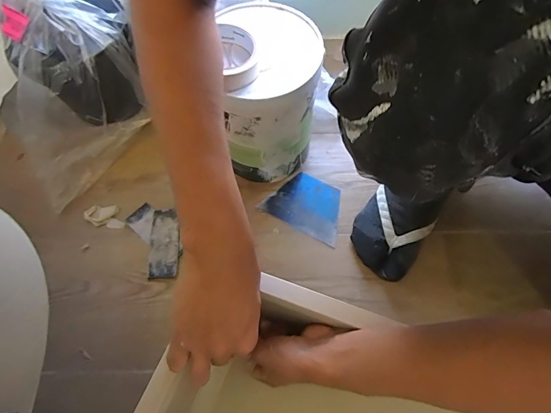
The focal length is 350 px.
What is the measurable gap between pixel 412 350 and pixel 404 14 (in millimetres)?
249

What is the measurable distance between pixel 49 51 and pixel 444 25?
530 millimetres

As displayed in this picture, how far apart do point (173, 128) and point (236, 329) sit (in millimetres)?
179

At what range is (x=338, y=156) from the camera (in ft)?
2.151

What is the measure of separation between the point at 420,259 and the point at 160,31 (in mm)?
480

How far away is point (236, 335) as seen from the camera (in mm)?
311

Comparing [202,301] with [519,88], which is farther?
[202,301]

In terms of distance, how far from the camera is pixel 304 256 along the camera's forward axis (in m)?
0.566

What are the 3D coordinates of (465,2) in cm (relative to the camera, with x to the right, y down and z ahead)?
(8.3, -8.9, 15.3)

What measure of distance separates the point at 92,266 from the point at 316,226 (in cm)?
37.1

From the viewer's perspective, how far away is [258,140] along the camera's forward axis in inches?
19.99

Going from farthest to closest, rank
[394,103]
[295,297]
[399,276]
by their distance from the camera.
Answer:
[399,276], [295,297], [394,103]

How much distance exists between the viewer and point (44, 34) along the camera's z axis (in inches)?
19.34

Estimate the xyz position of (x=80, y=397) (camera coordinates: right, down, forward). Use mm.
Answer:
(-259, 254, 466)

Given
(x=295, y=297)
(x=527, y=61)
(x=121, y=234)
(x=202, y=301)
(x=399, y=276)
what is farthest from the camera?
(x=121, y=234)

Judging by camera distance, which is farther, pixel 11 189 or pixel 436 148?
pixel 11 189

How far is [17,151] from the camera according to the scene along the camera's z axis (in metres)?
0.654

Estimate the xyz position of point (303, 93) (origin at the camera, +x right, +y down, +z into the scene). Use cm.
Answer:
(3.5, -14.2, 44.3)

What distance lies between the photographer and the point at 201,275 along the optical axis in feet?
0.953

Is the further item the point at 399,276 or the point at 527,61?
the point at 399,276

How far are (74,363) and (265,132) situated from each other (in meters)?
0.424

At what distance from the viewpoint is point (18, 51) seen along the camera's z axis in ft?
1.598

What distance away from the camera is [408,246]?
524mm
